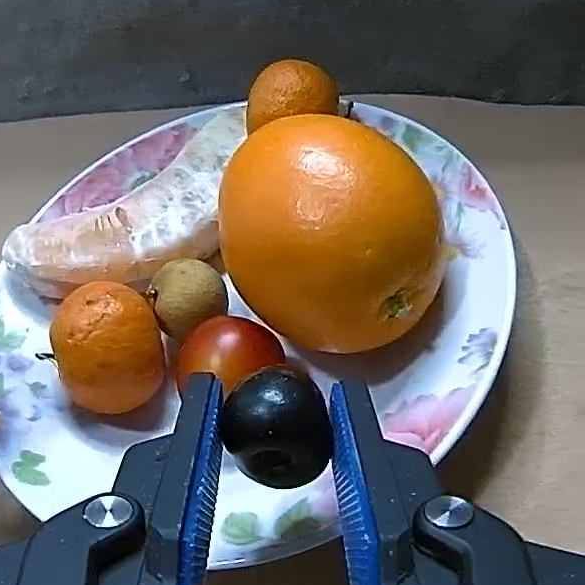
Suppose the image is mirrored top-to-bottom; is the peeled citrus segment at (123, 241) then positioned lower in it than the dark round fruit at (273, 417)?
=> Yes
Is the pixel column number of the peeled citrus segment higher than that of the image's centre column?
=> No
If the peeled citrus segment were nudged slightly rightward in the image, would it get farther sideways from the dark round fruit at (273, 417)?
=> No
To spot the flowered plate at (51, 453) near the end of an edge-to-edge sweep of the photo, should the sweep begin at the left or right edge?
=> Right
